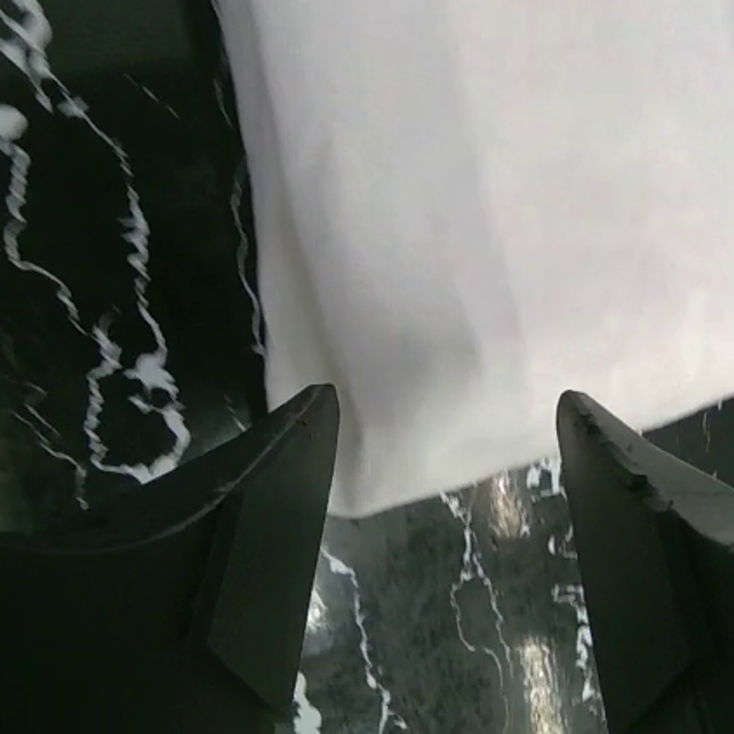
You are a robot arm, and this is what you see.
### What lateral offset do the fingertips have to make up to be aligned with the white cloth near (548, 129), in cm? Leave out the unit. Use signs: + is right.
+2.8

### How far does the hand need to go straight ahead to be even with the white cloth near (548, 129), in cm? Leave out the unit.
9.0

